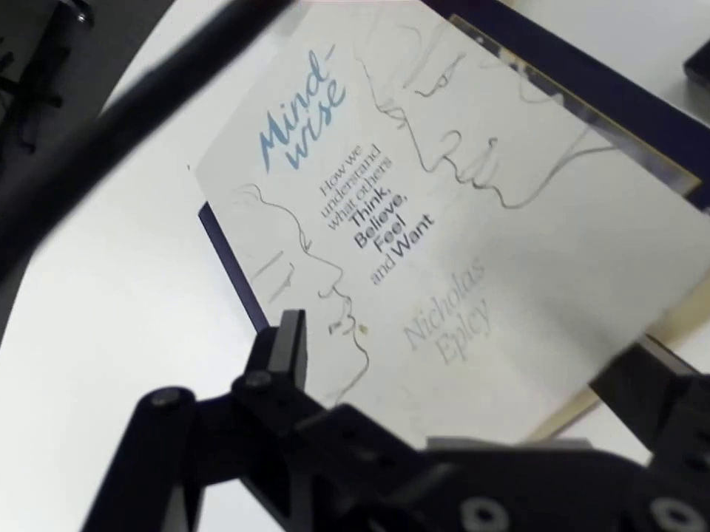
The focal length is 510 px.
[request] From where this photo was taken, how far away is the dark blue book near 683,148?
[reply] 0.175 m
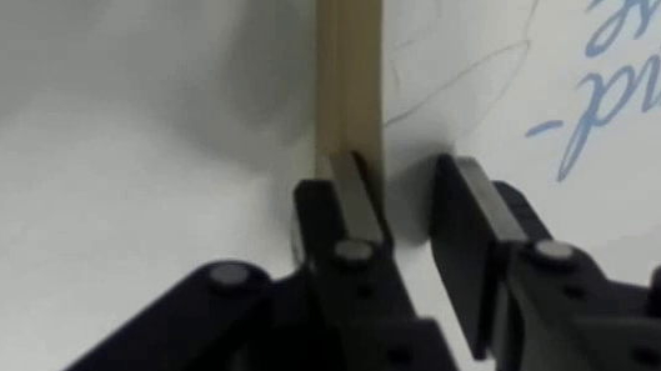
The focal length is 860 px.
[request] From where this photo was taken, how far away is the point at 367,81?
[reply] 0.159 m
